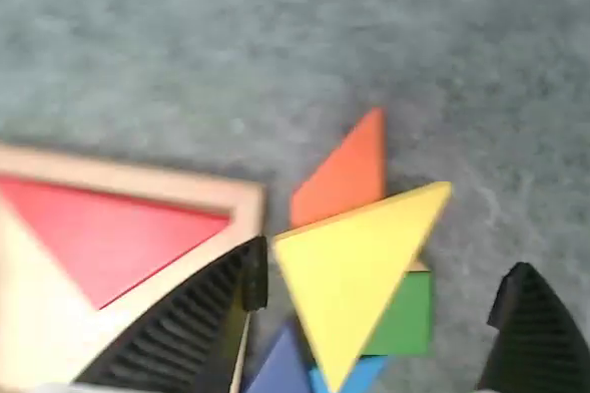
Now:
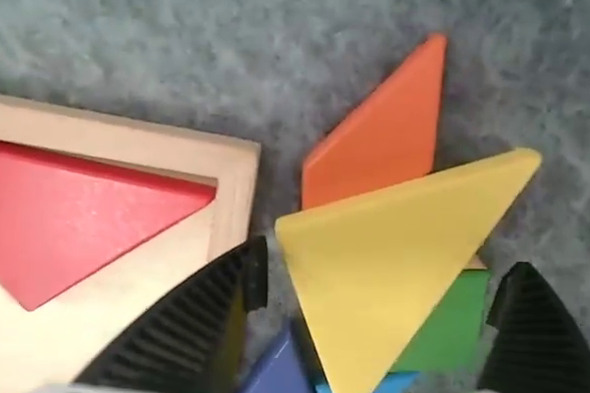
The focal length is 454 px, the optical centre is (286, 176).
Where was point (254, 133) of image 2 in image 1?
[259, 178]
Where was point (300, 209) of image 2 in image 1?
[291, 228]
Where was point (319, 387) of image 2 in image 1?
[312, 372]
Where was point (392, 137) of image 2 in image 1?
[350, 175]
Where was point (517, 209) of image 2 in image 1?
[446, 225]
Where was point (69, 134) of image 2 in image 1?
[129, 181]
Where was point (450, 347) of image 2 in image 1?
[407, 334]
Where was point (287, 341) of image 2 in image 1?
[285, 335]
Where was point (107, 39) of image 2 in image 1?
[155, 117]
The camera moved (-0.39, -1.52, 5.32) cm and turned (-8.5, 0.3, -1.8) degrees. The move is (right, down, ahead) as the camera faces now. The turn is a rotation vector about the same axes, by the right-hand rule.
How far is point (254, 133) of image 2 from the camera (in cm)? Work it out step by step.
Same point in image 1: (259, 178)
Lens distortion: small
With the camera's turn undone = (259, 178) rotated by (8.5, -0.3, 1.8) degrees = (257, 109)
Parallax in y = 109 - 133 = -24 px
Pixels from centre = 109 - 176 = -67 px
Depth = (focal length × move down - pixels from centre × move ahead) / parallax = (454 × (-1.52) - (-67) × 5.32) / (-24) = (-690.08 - (-356.44)) / (-24) = -333.64 / (-24) = 13.9 cm
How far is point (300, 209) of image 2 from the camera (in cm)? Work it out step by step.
Same point in image 1: (291, 228)
Lens distortion: small
With the camera's turn undone = (291, 228) rotated by (8.5, -0.3, 1.8) degrees = (288, 161)
Parallax in y = 161 - 209 = -48 px
Pixels from centre = 161 - 176 = -15 px
Depth = (focal length × move down - pixels from centre × move ahead) / parallax = (454 × (-1.52) - (-15) × 5.32) / (-48) = (-690.08 - (-79.8)) / (-48) = -610.28 / (-48) = 12.7 cm
